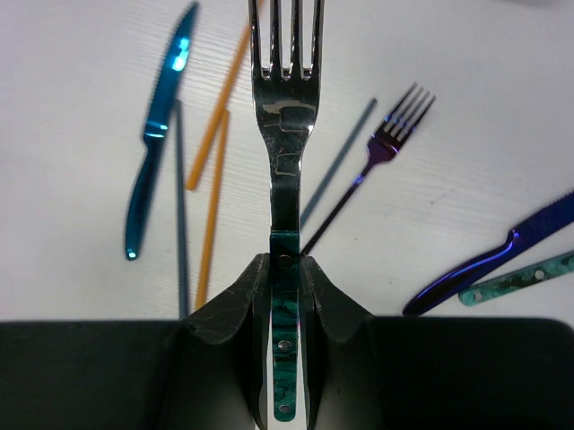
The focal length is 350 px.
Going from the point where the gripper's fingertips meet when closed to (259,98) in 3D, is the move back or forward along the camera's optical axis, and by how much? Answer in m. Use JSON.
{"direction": "back", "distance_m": 0.026}

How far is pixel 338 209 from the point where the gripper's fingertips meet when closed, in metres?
0.135

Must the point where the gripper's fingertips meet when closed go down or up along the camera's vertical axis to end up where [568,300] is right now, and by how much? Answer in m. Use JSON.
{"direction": "down", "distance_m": 0.044}

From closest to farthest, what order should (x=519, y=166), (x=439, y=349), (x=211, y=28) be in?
(x=439, y=349), (x=519, y=166), (x=211, y=28)

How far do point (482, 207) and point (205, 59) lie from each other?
242 millimetres

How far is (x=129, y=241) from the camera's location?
0.299 m

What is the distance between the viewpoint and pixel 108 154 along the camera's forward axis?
11.65 inches

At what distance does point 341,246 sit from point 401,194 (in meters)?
0.061

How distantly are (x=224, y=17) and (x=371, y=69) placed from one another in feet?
0.398

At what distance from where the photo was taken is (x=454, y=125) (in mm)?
259

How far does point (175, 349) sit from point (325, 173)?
24.4 centimetres

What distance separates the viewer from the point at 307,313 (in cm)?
8.6

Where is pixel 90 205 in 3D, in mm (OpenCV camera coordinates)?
(-167, -7, 302)

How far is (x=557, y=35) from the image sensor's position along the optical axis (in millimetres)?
246

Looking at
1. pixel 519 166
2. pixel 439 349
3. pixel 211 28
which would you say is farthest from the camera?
pixel 211 28

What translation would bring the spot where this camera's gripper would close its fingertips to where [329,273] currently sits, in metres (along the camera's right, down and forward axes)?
(0.036, 0.027, 0.132)

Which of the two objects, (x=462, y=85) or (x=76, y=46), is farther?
(x=76, y=46)

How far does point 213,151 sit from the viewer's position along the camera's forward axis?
0.284 meters

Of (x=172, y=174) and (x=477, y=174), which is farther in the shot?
(x=172, y=174)

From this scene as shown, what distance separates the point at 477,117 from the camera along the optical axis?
25.7 centimetres

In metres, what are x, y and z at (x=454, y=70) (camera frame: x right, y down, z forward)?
(0.125, -0.105, 0.256)

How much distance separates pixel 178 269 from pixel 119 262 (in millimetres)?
53

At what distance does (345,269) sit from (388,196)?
0.215ft

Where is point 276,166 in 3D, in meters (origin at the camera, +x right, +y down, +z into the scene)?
(-0.003, -0.017, 0.130)

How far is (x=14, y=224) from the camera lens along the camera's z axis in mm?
313

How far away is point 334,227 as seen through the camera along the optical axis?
0.908 ft
